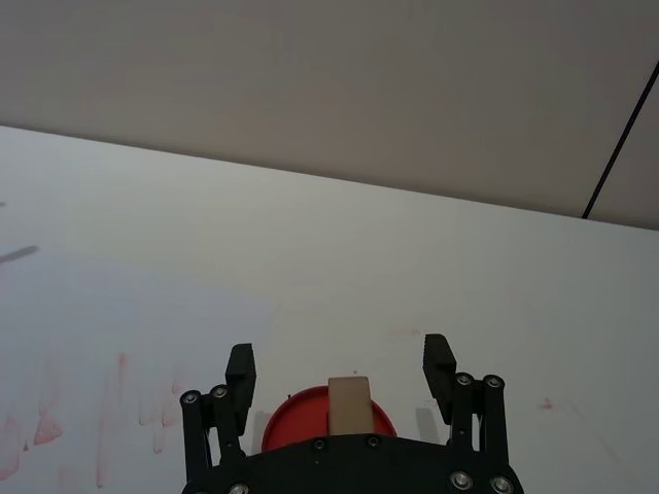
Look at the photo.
What distance separates the spot at 243,160 from the spot at 125,145 in centimetres? roughly 14.5 cm
What distance separates the spot at 18,137 from the spot at 175,460 in centimetres? roughly 44.1 cm
What distance separates the spot at 42,356 from the spot at 359,444 in centimetres? roughly 21.9 cm
Distance from camera to the spot at 125,145 minus distance to the spot at 105,464: what is it in centimetres? roughly 27.3 cm
Is it the case that the spot at 359,444 is closer to the camera than the spot at 18,137? Return a boolean. true
